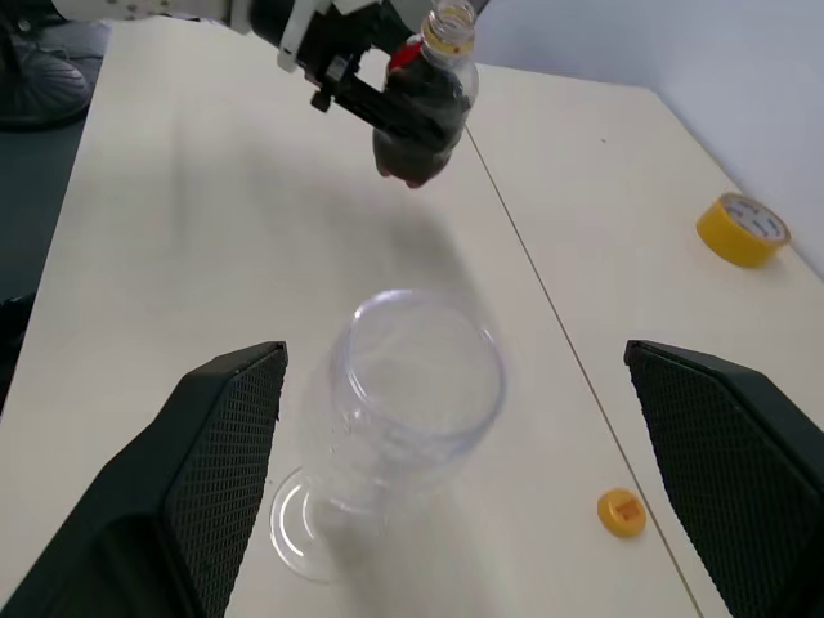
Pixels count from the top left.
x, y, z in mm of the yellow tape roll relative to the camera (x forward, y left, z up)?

[548, -361, 86]

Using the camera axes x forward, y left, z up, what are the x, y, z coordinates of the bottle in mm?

[315, -17, 146]

